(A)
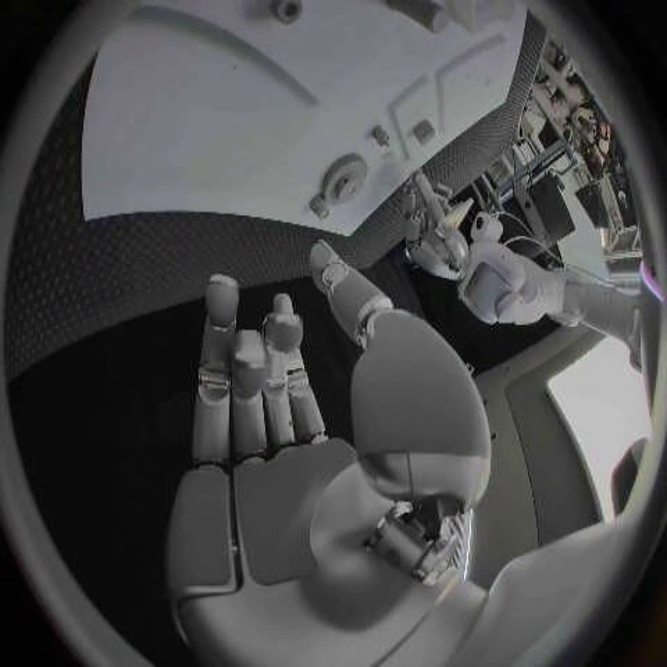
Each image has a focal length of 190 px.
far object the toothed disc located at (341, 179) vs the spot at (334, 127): The toothed disc located at (341, 179)
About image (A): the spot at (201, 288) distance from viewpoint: 8.4 inches
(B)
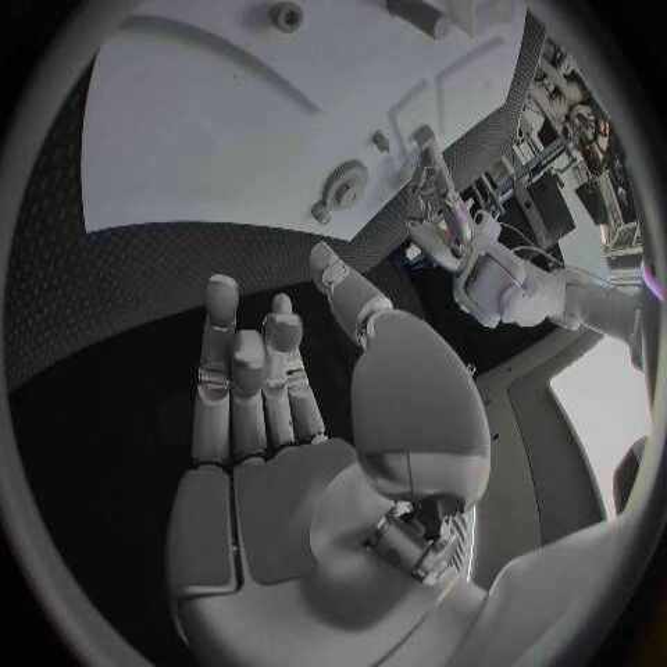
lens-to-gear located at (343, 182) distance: 7.1 inches
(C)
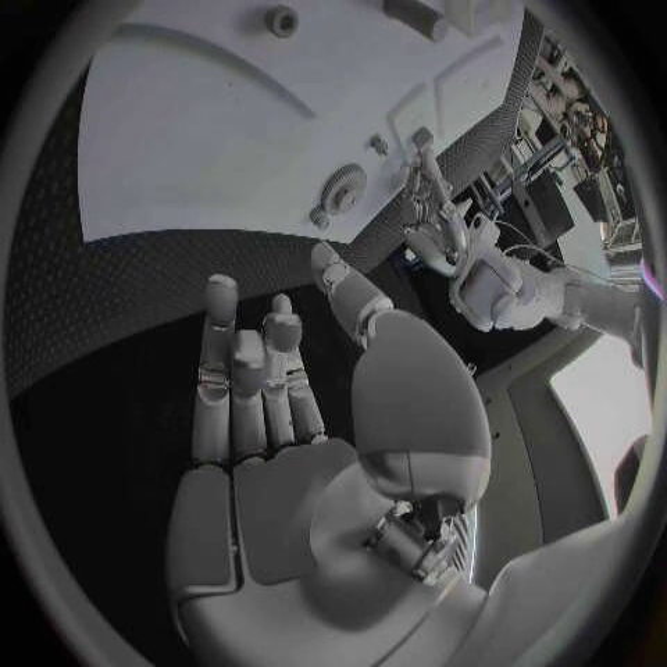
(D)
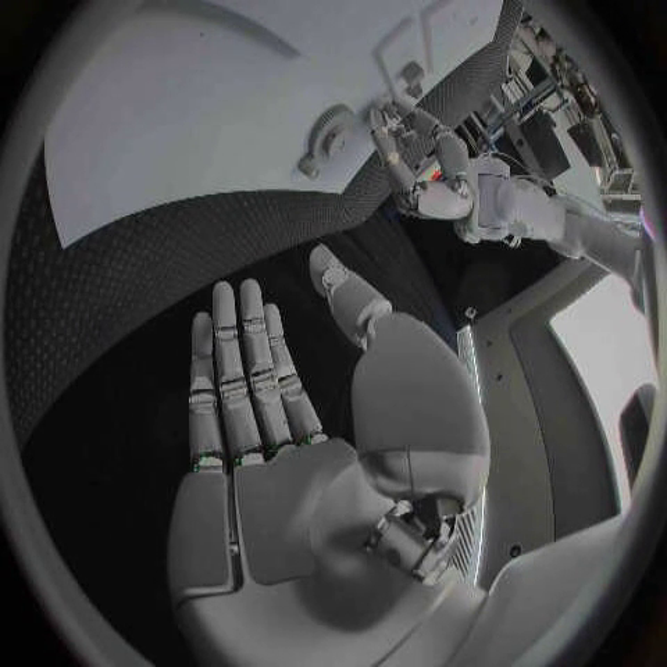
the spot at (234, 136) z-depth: 3.9 inches
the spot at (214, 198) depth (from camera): 5.3 inches
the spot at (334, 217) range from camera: 16.3 inches
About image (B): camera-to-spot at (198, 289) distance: 7.8 inches
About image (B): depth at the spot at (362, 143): 6.1 inches
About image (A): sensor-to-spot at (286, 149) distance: 5.0 inches
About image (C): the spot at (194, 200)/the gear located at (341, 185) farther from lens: The gear located at (341, 185)
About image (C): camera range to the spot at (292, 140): 4.5 inches
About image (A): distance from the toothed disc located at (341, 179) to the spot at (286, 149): 2.9 inches
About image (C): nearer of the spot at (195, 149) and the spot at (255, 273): The spot at (195, 149)
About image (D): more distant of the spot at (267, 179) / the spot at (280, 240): The spot at (280, 240)
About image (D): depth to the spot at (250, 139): 4.4 inches
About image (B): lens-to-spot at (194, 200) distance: 4.2 inches
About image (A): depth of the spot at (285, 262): 12.0 inches
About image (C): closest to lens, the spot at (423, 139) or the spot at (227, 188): The spot at (227, 188)
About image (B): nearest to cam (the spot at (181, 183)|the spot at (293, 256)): The spot at (181, 183)
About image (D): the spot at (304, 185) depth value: 8.7 inches
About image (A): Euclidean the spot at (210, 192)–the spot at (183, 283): 4.3 inches
